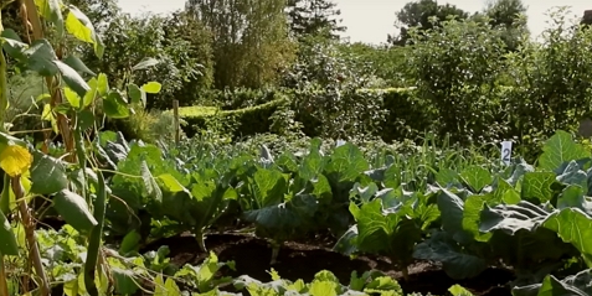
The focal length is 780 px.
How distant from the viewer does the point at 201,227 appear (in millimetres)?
3377

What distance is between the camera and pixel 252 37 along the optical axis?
29.1 meters

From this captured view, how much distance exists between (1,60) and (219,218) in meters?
2.61

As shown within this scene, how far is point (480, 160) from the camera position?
4548mm

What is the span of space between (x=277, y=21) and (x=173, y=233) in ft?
88.6

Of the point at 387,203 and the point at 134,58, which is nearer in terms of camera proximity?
the point at 387,203

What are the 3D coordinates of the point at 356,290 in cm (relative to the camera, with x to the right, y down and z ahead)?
(18, 41, 223)

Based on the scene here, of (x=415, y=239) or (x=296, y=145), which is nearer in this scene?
(x=415, y=239)

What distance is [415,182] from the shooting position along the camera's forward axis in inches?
129

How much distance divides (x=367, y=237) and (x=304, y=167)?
29.0 inches

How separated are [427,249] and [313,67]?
913 centimetres

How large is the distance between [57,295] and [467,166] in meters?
1.77

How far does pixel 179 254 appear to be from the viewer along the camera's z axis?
11.3 feet

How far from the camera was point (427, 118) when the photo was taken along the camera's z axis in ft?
34.7

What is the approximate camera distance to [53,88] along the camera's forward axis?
1054 mm

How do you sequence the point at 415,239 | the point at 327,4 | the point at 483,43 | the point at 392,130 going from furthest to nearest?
the point at 327,4 > the point at 392,130 > the point at 483,43 > the point at 415,239

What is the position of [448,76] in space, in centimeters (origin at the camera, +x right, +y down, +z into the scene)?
(182, -86, 919)

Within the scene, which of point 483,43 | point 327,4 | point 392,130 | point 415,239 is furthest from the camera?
point 327,4

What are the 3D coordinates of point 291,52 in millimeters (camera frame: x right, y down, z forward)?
(-186, -3636, 29606)

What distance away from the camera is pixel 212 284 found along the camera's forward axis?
8.15 feet

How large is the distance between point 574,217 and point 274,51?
90.5 feet

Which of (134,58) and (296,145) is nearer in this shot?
(296,145)

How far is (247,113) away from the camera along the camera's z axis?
16.0 m
